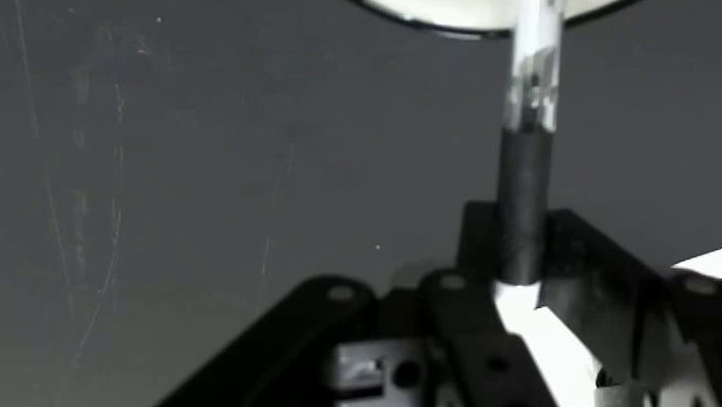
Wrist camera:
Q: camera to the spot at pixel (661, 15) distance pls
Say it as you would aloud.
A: Twenty-eight centimetres.
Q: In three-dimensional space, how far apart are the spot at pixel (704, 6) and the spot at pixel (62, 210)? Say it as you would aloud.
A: Thirty-one centimetres.
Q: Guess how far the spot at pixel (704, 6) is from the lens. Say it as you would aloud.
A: Twenty-seven centimetres.
